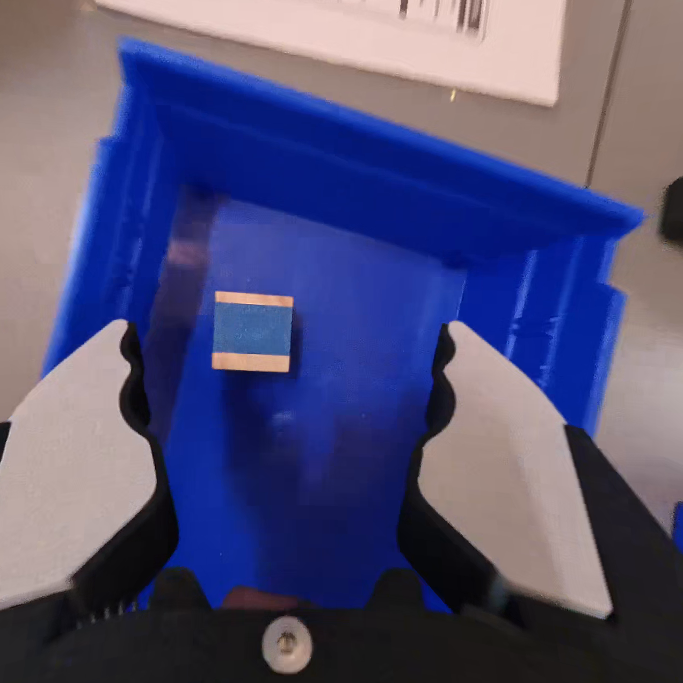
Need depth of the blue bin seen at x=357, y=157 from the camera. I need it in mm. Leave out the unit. 182
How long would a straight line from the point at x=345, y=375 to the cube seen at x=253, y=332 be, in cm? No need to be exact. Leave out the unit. 8
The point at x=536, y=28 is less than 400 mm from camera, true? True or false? True.
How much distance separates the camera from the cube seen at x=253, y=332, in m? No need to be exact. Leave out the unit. 0.21
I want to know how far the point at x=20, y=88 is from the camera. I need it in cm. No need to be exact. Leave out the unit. 21
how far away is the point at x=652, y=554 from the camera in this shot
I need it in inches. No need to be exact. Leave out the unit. 3
